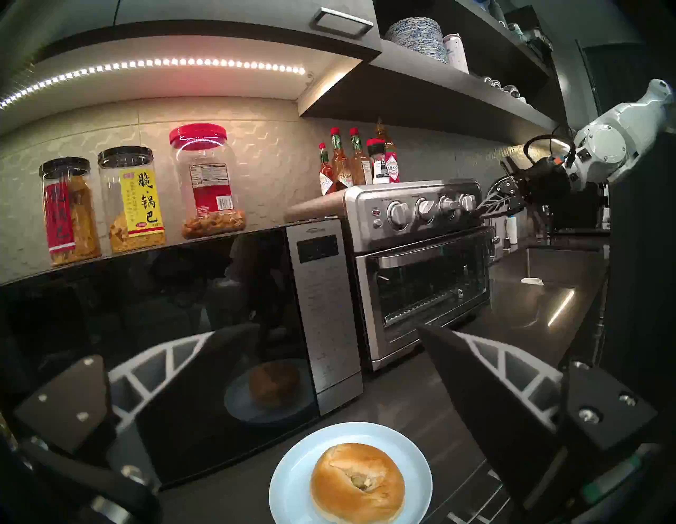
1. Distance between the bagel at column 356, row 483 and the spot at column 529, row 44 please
Roughly 74.1 inches
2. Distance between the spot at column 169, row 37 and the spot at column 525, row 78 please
Roughly 70.0 inches
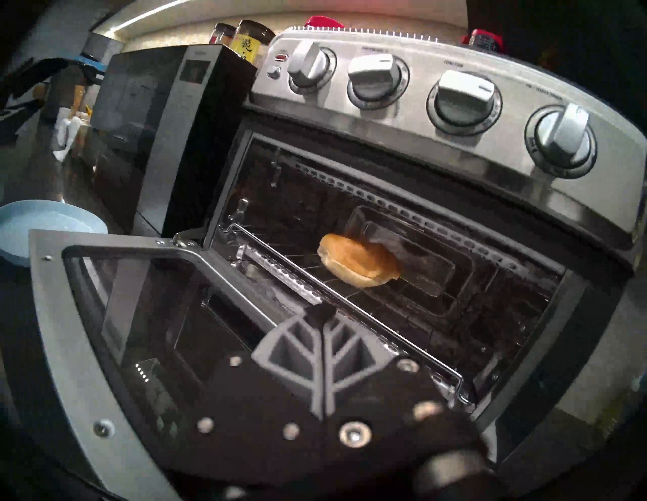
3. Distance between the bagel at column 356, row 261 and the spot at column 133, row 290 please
Roughly 8.0 inches
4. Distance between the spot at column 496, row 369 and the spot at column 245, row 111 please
Roughly 13.8 inches
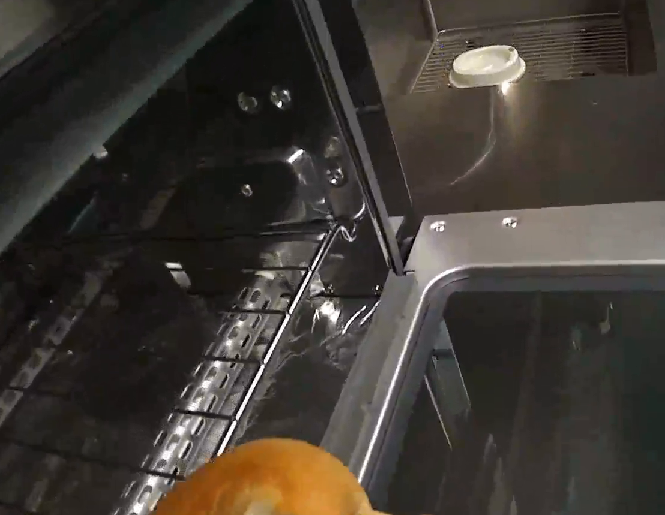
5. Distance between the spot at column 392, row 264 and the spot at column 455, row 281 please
Roughly 1.3 inches
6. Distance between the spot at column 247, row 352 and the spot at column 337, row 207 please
Roughly 3.5 inches
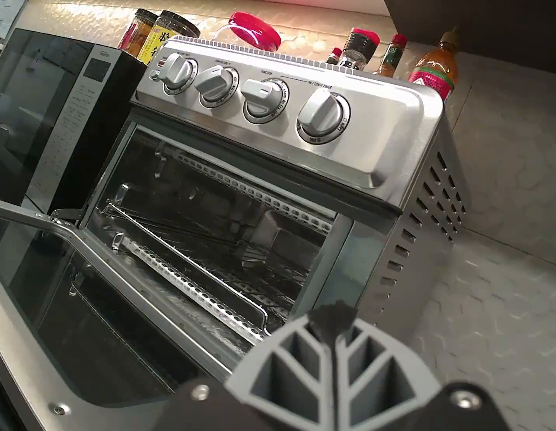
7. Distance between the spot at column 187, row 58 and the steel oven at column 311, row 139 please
Roughly 8.7 inches
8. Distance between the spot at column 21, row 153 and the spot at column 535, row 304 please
Roughly 33.7 inches
